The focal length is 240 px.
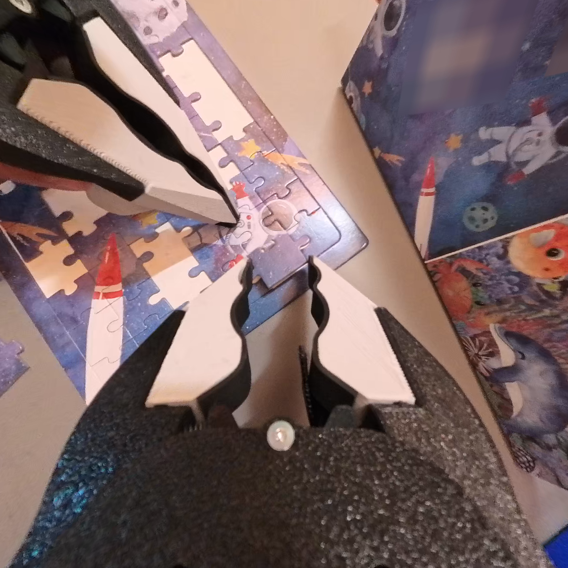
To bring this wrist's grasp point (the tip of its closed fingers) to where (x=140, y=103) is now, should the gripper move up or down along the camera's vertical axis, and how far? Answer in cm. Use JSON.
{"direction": "up", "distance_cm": 6.6}

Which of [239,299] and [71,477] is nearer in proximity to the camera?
[71,477]

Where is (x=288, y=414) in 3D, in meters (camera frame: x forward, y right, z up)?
(0.158, 0.003, -0.086)

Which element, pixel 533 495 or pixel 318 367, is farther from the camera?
pixel 533 495

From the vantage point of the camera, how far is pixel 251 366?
0.160 meters

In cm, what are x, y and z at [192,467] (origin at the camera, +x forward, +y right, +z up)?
(4.7, -1.8, -3.6)

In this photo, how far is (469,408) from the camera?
6.0 centimetres

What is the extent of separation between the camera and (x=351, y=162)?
0.178 meters

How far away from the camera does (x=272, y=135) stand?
177 millimetres

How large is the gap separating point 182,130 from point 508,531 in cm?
17.5

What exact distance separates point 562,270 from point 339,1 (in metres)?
0.249

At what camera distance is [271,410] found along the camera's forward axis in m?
0.157

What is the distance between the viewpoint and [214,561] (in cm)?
3.7

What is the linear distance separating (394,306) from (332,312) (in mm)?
98

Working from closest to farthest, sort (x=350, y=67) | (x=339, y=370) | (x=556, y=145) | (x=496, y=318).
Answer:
1. (x=339, y=370)
2. (x=556, y=145)
3. (x=496, y=318)
4. (x=350, y=67)

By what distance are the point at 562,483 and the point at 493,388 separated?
5.6 cm

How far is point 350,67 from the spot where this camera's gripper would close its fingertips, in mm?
147

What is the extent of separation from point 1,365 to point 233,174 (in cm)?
19.6

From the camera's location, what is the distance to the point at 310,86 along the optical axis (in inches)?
7.17

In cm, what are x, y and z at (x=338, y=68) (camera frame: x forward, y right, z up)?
(18.5, 4.3, 16.7)

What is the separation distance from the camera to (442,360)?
0.167 metres

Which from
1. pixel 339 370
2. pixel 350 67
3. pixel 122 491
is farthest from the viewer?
pixel 350 67

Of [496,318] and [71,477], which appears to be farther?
[496,318]

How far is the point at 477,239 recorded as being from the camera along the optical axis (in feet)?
0.444

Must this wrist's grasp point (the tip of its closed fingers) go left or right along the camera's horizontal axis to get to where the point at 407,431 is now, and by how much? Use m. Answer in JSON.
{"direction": "right", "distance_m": 0.030}

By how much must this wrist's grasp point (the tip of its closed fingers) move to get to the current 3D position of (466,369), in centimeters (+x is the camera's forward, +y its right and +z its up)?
(1.4, 12.8, -7.5)

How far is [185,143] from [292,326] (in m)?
0.124
